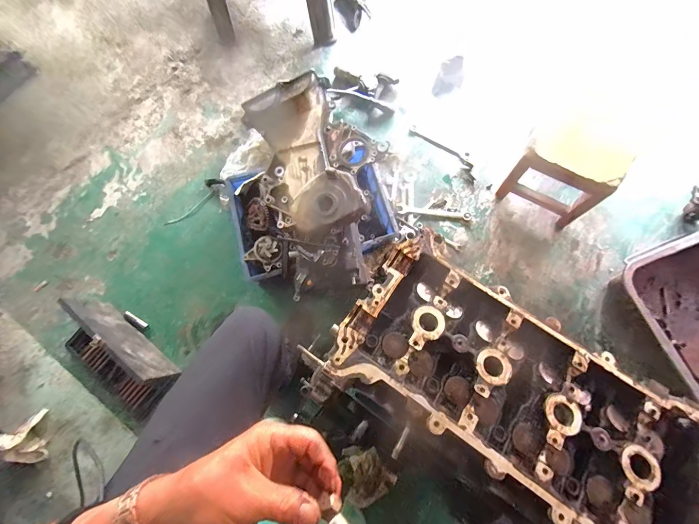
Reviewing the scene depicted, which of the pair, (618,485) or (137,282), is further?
(137,282)

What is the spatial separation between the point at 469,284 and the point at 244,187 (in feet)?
2.314

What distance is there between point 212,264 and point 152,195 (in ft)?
1.052

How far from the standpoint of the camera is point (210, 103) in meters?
1.111

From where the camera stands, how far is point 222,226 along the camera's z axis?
98.1 cm

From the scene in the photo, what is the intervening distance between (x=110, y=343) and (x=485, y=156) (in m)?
1.156

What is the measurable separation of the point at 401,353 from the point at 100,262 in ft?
3.455

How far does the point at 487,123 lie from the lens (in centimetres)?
104.6

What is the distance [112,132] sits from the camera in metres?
1.110

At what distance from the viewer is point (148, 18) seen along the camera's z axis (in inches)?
46.58

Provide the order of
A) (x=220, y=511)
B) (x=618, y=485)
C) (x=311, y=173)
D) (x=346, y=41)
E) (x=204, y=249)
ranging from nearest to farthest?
(x=220, y=511) → (x=618, y=485) → (x=311, y=173) → (x=204, y=249) → (x=346, y=41)

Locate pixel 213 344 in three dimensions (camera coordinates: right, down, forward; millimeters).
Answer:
(-189, 115, 446)

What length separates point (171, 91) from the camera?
1.122 meters

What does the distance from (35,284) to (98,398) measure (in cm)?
42.3

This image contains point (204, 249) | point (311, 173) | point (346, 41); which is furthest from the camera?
point (346, 41)

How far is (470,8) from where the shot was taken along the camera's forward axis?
119.6 cm

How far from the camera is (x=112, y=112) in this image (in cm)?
111.9

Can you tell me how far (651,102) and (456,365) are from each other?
1.386 metres

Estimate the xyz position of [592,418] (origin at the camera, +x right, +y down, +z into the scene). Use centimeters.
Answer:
(27.1, 17.4, 36.3)

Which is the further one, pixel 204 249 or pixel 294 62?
pixel 294 62

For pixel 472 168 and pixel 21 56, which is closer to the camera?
pixel 472 168

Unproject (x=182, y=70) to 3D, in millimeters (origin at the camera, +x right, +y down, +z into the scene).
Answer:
(-607, -696, 1142)

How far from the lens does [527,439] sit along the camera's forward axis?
1.192 ft
